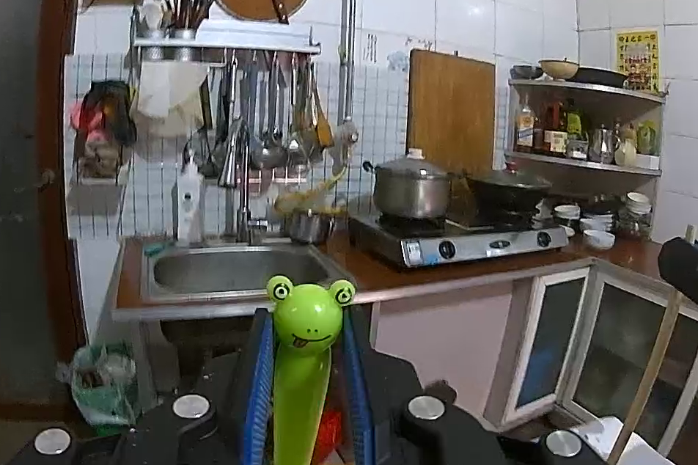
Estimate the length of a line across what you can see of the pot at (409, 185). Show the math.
Real size ≈ 22.5 cm
Opposite edges: (375, 184), (449, 184)
Size in pixels = 449 − 375 = 74 px
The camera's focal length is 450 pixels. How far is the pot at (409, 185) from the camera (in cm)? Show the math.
Depth = focal length × real size / size in pixels = 450 × 22.5 / 74 = 136.8 cm
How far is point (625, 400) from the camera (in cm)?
123.5
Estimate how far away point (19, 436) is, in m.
1.30
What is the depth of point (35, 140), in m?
1.26
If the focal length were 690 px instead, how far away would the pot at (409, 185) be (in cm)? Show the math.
Depth = focal length × real size / size in pixels = 690 × 22.5 / 74 = 209.8 cm
